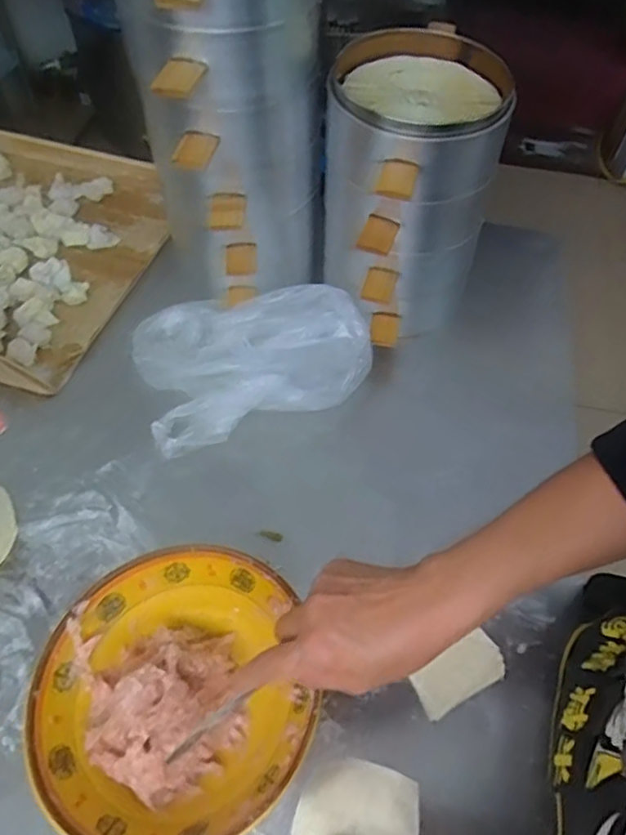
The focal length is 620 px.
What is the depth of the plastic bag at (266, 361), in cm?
67.3
